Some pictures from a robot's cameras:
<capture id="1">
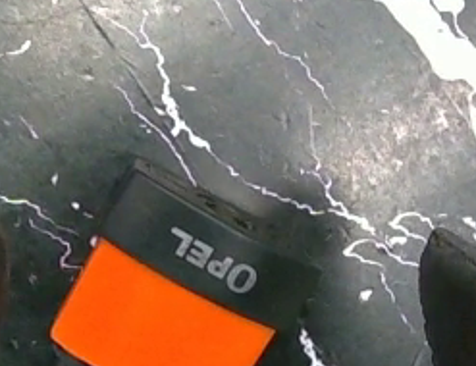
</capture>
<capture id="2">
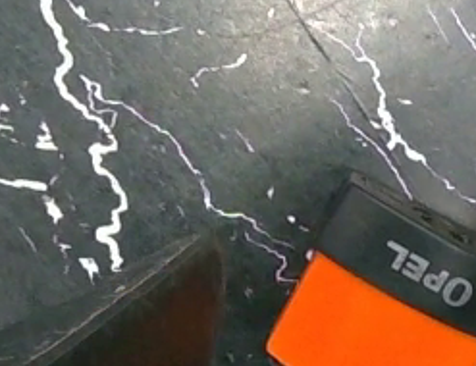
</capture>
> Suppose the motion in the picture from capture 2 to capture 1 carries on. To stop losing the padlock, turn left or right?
Left
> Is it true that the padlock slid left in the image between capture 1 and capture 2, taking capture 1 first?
No
